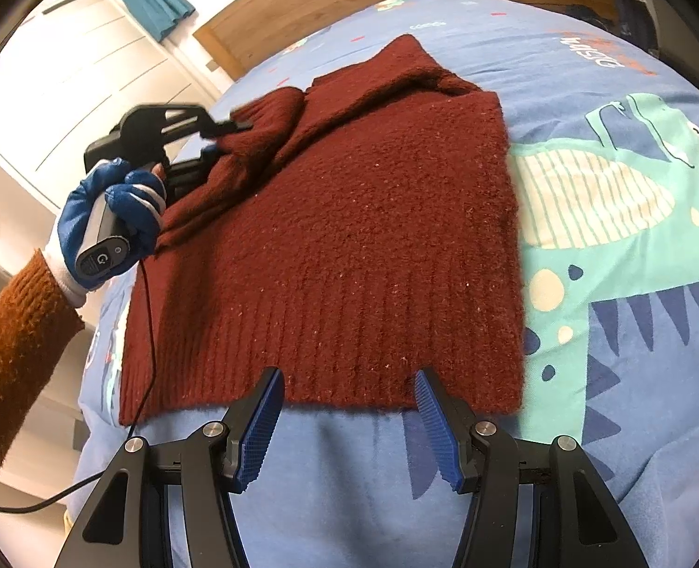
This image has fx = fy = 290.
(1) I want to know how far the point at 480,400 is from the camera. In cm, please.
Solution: 9.7 cm
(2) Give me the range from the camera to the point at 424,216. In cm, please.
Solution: 16.3 cm
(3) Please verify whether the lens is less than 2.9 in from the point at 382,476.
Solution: No
